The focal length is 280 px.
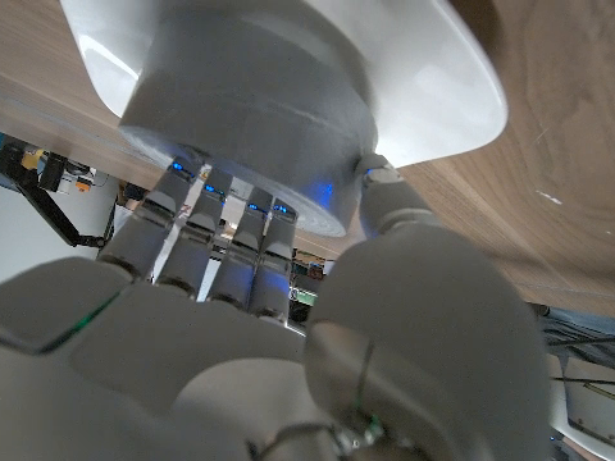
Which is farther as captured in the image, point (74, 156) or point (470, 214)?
point (74, 156)

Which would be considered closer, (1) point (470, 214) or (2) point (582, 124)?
(2) point (582, 124)

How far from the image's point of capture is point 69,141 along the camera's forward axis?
1.357ft

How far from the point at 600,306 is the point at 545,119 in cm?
59.8

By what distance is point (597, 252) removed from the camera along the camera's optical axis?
327 millimetres

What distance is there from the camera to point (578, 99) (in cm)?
15.2

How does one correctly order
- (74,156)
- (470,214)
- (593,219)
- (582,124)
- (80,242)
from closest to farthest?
(582,124)
(593,219)
(470,214)
(74,156)
(80,242)

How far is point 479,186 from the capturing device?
252 mm

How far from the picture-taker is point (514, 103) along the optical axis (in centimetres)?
16.2

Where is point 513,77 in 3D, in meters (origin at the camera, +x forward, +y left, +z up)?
(0.147, -0.094, 0.065)

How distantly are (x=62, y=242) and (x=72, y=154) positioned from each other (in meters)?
1.917

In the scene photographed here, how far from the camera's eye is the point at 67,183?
1.777 metres

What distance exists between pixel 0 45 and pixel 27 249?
89.28 inches

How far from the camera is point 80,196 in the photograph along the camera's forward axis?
191.1 centimetres

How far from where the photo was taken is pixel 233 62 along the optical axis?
0.305 ft

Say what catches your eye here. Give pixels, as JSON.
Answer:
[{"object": "grey roll", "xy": [251, 122]}, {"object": "white plate", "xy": [431, 77]}]

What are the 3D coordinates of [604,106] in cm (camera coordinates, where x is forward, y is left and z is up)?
(15.4, -13.7, 5.3)

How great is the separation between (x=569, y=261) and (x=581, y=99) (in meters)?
0.301
